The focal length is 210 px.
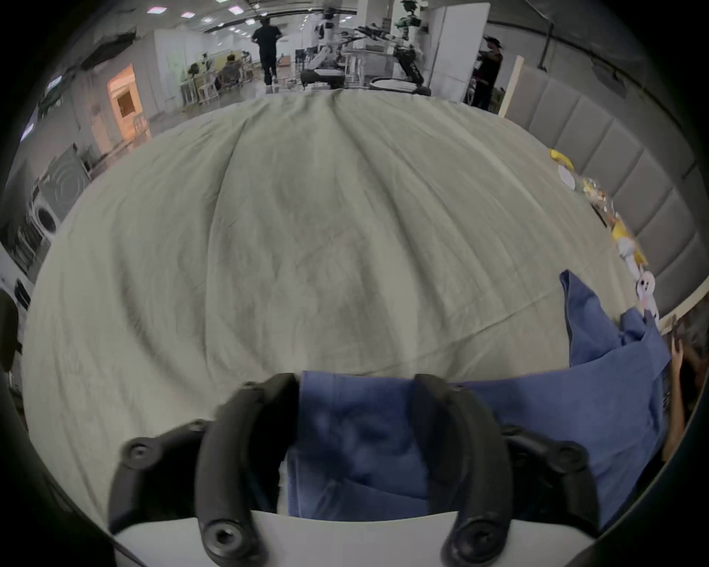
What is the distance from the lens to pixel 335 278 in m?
0.128

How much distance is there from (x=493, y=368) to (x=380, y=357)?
0.075 metres

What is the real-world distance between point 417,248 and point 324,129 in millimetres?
238

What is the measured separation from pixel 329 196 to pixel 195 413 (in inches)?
7.19

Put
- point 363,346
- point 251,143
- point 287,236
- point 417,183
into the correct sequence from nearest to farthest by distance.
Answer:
1. point 363,346
2. point 287,236
3. point 417,183
4. point 251,143

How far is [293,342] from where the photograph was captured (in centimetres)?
10.8

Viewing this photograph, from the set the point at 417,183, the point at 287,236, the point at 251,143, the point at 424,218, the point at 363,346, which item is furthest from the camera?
the point at 251,143

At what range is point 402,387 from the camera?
0.326ft

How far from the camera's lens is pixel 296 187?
0.562 feet

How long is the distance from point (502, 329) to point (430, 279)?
2.49 inches

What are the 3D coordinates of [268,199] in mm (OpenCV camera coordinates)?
(-74, -73, 162)

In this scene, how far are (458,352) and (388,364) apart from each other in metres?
0.044

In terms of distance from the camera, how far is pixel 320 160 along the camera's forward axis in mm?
199

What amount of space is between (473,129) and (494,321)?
50.3 centimetres

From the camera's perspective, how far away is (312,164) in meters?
0.194

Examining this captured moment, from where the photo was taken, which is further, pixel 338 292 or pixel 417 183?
pixel 417 183

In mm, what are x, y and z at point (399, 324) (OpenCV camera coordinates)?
(25, 23, 117)

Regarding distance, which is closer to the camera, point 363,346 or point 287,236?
point 363,346

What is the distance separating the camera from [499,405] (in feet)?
0.302

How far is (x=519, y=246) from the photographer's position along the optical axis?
0.163m

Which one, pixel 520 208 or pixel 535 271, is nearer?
pixel 535 271

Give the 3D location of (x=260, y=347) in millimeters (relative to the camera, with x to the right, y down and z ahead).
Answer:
(-51, 34, 103)

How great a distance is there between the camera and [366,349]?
0.110 metres
